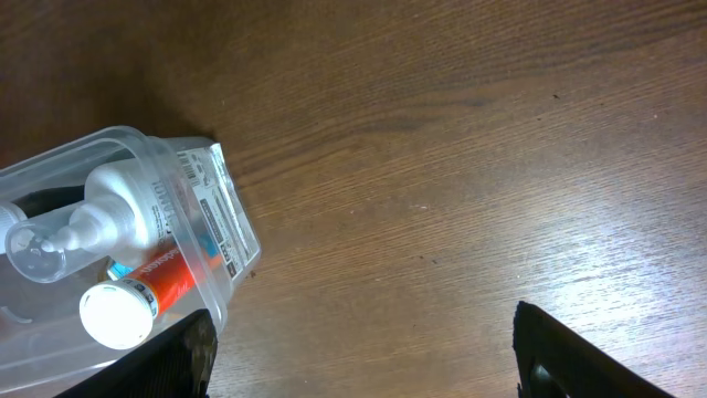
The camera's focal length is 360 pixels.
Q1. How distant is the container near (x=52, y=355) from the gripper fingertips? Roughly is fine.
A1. 43 centimeters

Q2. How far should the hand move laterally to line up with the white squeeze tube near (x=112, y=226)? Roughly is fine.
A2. 12 centimeters to the left

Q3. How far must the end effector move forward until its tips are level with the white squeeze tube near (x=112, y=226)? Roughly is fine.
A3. 9 centimeters

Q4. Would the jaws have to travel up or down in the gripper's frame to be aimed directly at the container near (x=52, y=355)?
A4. down

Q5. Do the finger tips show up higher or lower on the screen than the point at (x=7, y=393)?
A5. higher

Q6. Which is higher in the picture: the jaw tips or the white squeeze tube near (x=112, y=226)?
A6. the white squeeze tube near (x=112, y=226)

